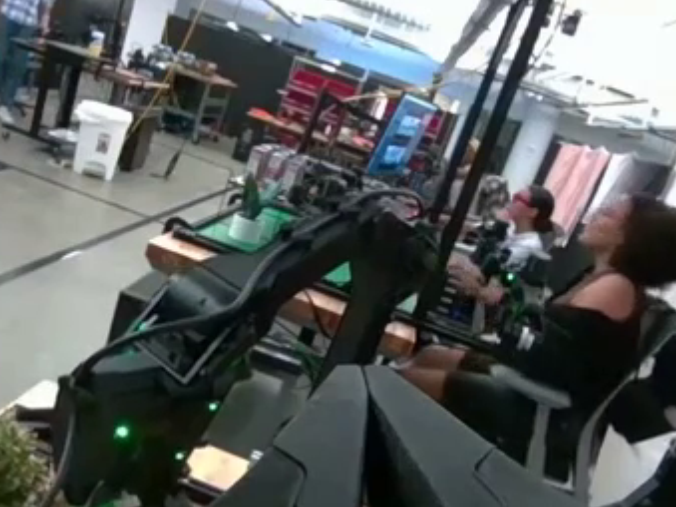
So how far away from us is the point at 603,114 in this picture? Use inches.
205.5 inches
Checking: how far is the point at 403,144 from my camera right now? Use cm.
351.7 centimetres
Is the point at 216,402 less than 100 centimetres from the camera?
yes
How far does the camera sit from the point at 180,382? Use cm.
45.3 centimetres
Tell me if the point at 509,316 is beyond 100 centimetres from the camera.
yes
